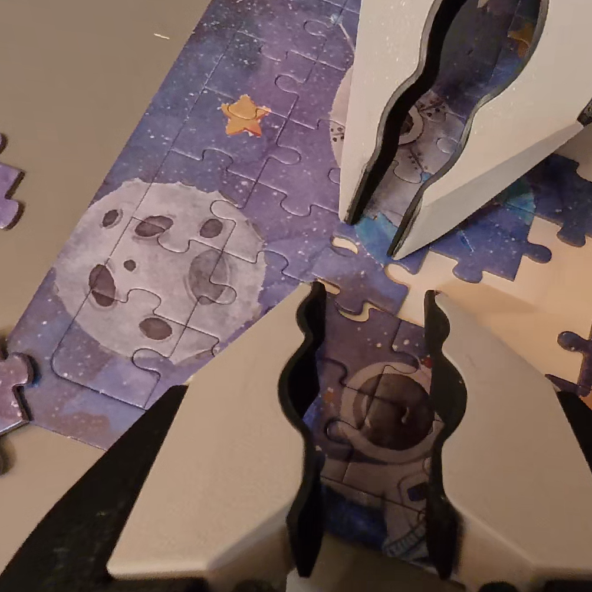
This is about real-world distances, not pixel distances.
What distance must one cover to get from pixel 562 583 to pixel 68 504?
7.2 centimetres

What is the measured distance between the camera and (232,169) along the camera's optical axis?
172 millimetres

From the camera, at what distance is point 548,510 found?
0.204ft

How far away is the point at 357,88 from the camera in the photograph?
136 millimetres

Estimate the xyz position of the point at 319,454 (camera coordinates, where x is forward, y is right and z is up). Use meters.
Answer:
(0.138, 0.008, -0.047)

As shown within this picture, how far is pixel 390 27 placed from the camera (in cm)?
12.6

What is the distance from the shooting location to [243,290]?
15.8cm

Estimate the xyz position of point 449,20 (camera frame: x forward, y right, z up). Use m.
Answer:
(0.130, 0.043, 0.074)

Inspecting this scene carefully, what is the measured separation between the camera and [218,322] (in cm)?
15.5

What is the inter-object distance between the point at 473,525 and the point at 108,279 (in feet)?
0.44

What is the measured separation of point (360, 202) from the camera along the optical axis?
0.487ft

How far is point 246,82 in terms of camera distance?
0.18 metres

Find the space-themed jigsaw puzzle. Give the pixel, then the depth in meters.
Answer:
(246, 155), 0.174 meters
